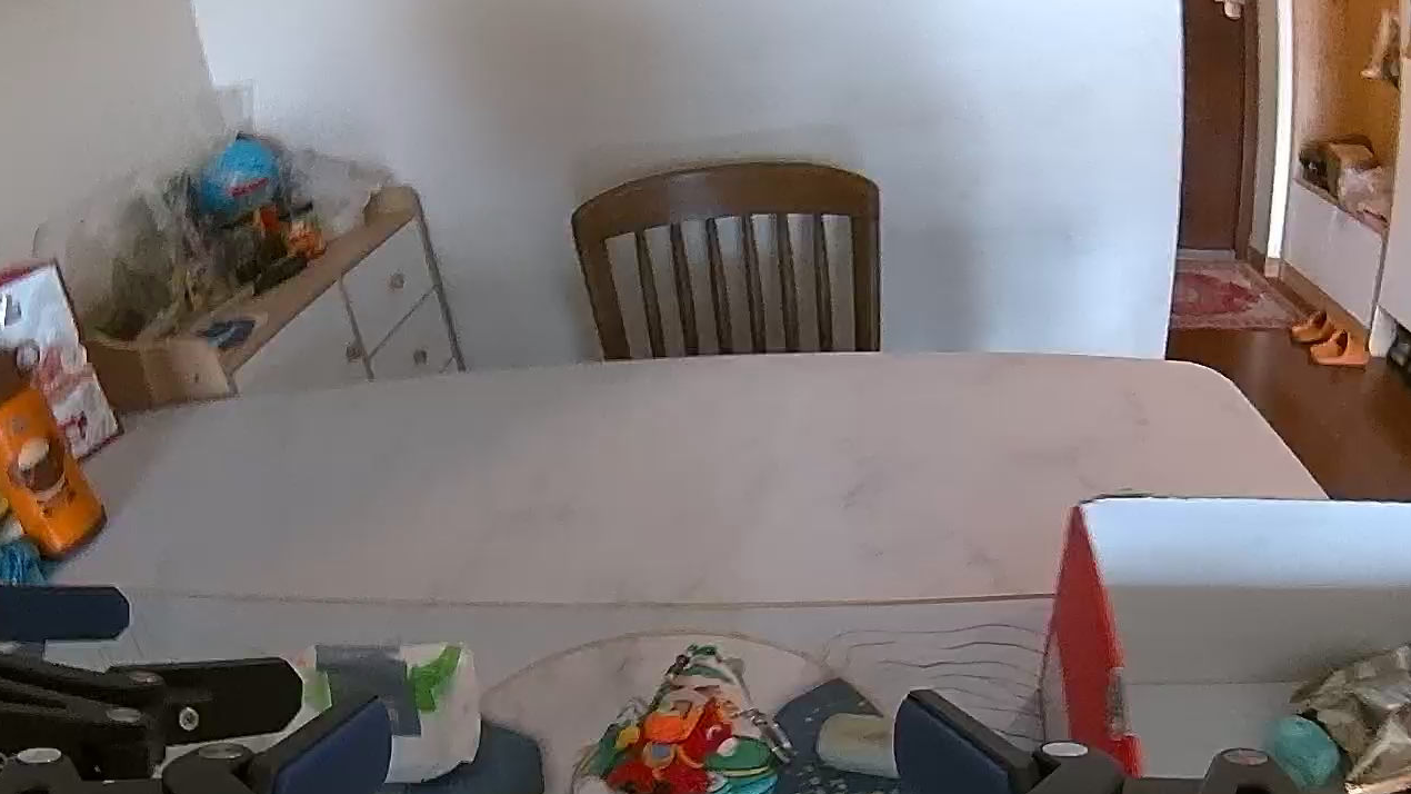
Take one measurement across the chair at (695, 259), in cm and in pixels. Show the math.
Physical size ≈ 43.8 cm
Endpoints: (579, 265), (879, 252)
Size in the image = sqrt((879 - 579)^2 + (265 - 252)^2) = 300 px
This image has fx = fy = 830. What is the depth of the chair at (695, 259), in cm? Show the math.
Distance from the camera = focal length * physical size / size in the image = 830 * 43.8 / 300 = 121.2 cm
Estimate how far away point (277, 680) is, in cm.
19.0
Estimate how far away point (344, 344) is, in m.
1.096
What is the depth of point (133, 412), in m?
0.862
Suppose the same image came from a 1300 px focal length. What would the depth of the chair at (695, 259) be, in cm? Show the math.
Distance from the camera = focal length * physical size / size in the image = 1300 * 43.8 / 300 = 189.8 cm
